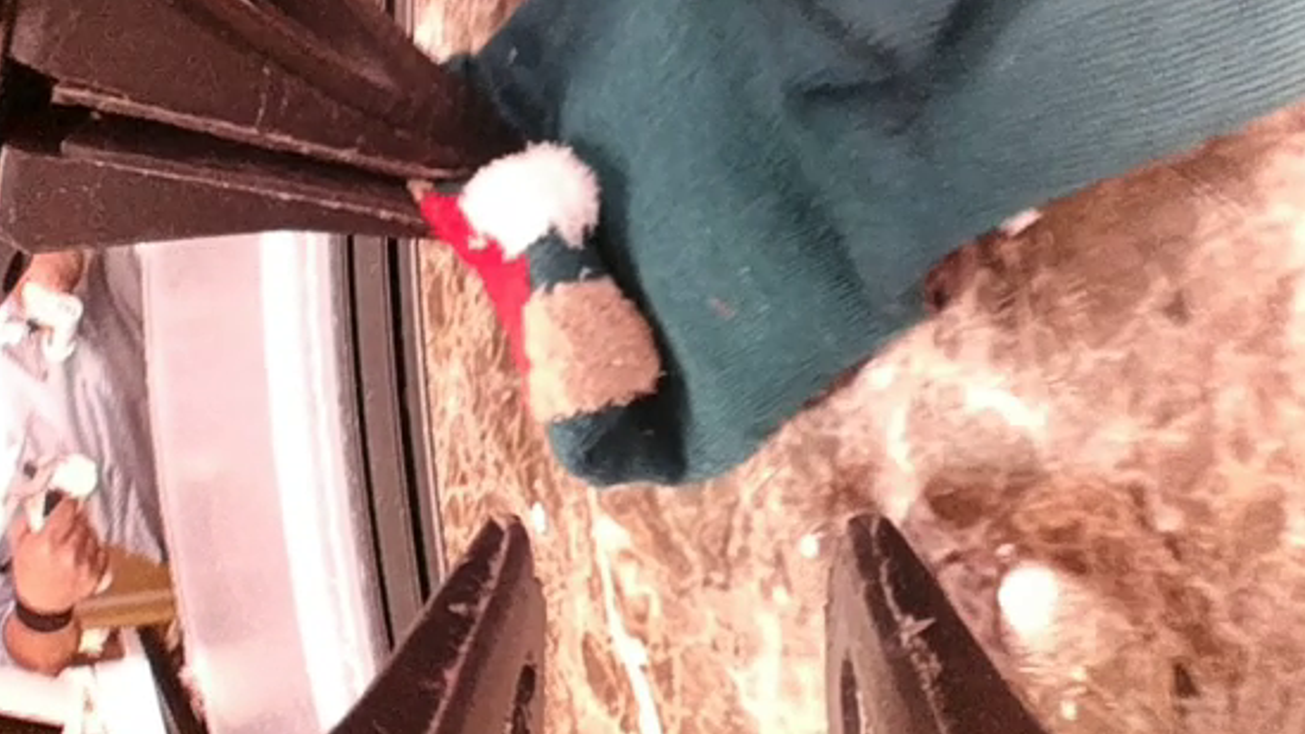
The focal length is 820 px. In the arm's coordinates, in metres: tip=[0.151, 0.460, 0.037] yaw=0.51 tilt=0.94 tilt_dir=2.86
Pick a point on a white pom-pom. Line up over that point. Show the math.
White pom-pom: pixel (540, 191)
Going straight down, the gripper lands at: (836, 513)
Error right in the image ≈ -0.037 m
Error up in the image ≈ 0.042 m
Image right, in the arm's axes = (cos(yaw), sin(yaw)) = (cos(0.51), sin(0.51)) = (0.873, 0.488)
Image up, in the arm's axes = (-sin(yaw), cos(yaw)) = (-0.488, 0.873)
Move = error right × image right + error up × image up = -0.037 × (0.873, 0.488) + 0.042 × (-0.488, 0.873) = (-0.053, 0.019) m
Goal = tip + move = (0.151, 0.460) + (-0.053, 0.019) = (0.098, 0.479) m
Length of the move = √((-0.053)² + 0.019²) = 0.056 m
Lined up before the move (within 0.02 m)? 0.056 ≥ 0.02, so no
